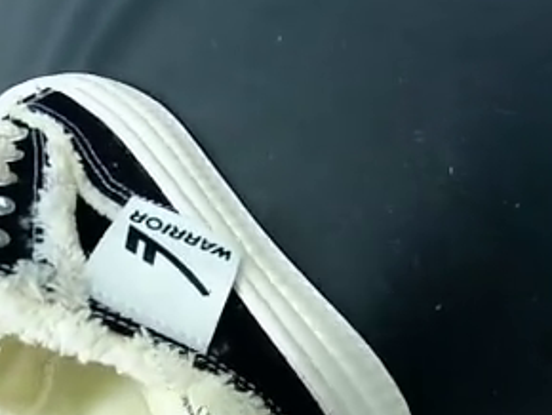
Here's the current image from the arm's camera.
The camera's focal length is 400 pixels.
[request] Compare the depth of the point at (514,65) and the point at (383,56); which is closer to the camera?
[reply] the point at (514,65)
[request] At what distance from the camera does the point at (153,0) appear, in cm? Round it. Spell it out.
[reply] eighteen centimetres
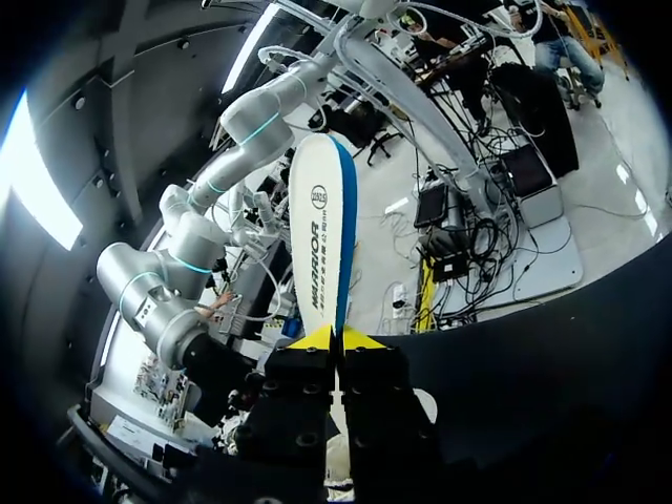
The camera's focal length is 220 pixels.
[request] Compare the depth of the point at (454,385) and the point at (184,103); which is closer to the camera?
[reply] the point at (454,385)
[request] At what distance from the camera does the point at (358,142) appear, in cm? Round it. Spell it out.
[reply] two hundred seventy-seven centimetres
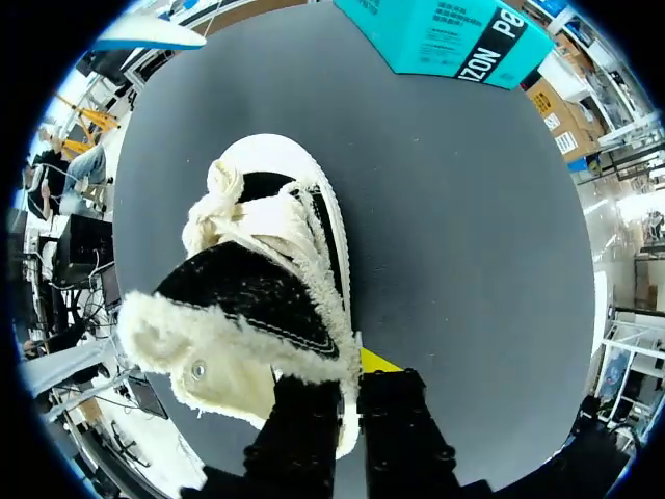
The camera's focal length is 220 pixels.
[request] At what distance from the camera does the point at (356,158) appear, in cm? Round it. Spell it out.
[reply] eighteen centimetres
